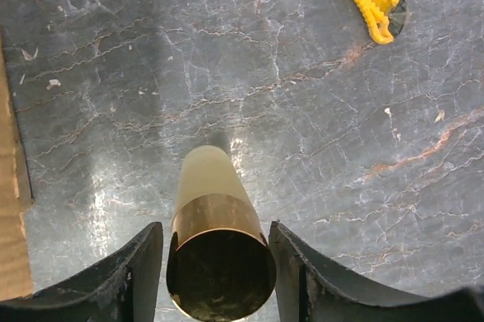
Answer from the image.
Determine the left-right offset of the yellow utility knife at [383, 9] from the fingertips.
right: 12.5 cm
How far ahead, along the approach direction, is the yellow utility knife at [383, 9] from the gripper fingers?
roughly 17.3 cm
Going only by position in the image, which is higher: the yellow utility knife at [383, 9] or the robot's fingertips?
the yellow utility knife at [383, 9]
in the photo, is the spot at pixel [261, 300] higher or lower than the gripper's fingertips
lower
